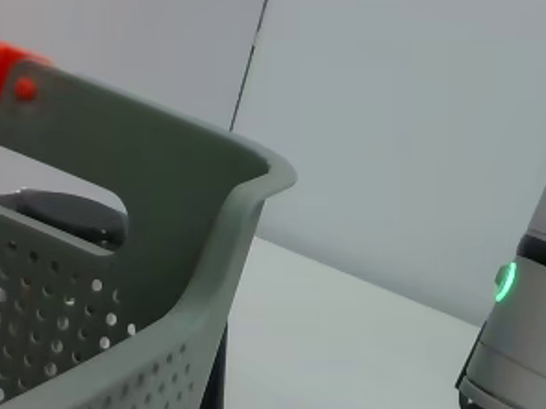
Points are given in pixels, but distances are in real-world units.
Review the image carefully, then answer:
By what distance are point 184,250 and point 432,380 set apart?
37.9 centimetres

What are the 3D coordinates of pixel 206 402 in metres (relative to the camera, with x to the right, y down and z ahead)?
(-0.029, 0.086, 0.489)

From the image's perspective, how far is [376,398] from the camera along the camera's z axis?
70.3 centimetres

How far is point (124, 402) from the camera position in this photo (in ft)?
1.03

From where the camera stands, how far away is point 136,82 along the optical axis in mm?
805

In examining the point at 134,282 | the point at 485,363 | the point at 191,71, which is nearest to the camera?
the point at 485,363

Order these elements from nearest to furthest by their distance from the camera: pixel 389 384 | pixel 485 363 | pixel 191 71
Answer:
pixel 485 363, pixel 389 384, pixel 191 71

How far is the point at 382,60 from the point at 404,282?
7.28 inches

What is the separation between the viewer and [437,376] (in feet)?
2.52

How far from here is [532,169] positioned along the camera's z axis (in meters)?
0.89

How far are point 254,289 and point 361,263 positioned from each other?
0.471 feet

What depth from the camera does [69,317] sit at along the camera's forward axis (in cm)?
44.6

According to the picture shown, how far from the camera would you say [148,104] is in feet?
1.41

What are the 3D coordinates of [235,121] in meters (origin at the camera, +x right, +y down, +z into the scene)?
(-0.032, -0.072, 0.977)

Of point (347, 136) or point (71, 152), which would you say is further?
point (347, 136)

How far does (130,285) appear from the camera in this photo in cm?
43.5

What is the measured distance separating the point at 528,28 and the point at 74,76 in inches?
20.50

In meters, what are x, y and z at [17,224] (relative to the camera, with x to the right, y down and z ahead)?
(-0.100, 0.008, 0.452)

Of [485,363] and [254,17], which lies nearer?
[485,363]

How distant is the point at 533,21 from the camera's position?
0.87 meters

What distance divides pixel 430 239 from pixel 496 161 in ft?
0.28

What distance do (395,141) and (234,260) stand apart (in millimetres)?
598

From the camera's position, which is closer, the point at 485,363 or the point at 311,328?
the point at 485,363
